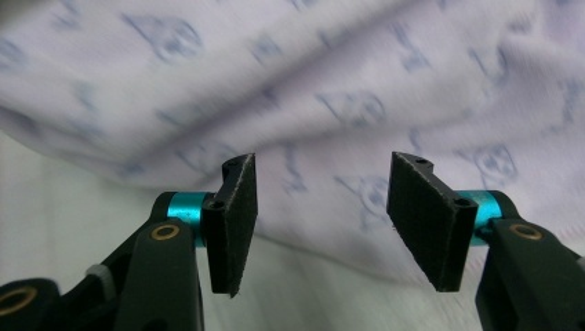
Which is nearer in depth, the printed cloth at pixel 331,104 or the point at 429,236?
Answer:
the point at 429,236
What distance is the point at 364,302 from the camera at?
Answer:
about 0.113 m
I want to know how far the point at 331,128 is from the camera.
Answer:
about 0.127 m
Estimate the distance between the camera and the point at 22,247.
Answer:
about 0.131 m
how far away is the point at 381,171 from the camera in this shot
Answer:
about 0.119 m
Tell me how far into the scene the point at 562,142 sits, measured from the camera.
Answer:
about 0.132 m
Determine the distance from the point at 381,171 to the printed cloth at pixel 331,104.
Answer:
about 0.036 m
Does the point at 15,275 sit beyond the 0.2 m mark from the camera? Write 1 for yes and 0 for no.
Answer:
0
